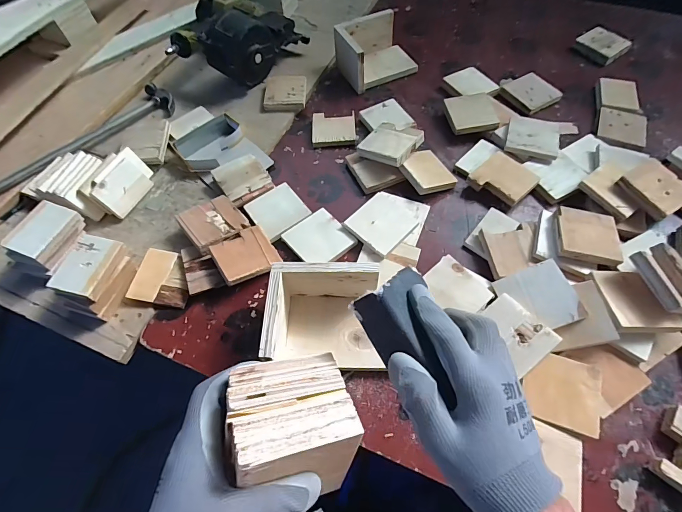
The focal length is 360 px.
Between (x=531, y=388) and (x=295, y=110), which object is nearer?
(x=531, y=388)

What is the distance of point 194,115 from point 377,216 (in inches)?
17.11

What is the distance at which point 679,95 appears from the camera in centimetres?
74.0

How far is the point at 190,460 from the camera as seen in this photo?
0.811 feet

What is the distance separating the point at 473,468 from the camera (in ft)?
0.771

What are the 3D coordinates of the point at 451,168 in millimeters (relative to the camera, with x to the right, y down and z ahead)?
(204, -161, 663)

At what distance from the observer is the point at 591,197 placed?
0.594 m

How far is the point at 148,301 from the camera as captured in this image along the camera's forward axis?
0.542 m

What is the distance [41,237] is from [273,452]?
0.529m

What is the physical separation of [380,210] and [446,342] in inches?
14.10

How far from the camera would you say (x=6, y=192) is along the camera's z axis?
62.2 centimetres

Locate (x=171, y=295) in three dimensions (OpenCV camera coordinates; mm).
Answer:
(-258, 60, 546)

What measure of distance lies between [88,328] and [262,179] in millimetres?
354

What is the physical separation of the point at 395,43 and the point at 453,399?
847mm

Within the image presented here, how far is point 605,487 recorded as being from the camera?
422 millimetres

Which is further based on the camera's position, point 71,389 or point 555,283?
point 71,389

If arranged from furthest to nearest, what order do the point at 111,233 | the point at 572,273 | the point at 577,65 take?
the point at 577,65 → the point at 111,233 → the point at 572,273

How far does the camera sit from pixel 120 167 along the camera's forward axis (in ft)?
2.026

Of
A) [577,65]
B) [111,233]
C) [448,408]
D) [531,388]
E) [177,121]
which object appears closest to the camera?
[448,408]

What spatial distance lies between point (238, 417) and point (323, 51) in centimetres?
88.4

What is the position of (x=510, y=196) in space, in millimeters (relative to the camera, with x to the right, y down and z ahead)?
(281, -98, 593)

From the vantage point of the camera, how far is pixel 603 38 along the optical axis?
797 mm

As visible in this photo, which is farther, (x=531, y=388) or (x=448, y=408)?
(x=531, y=388)
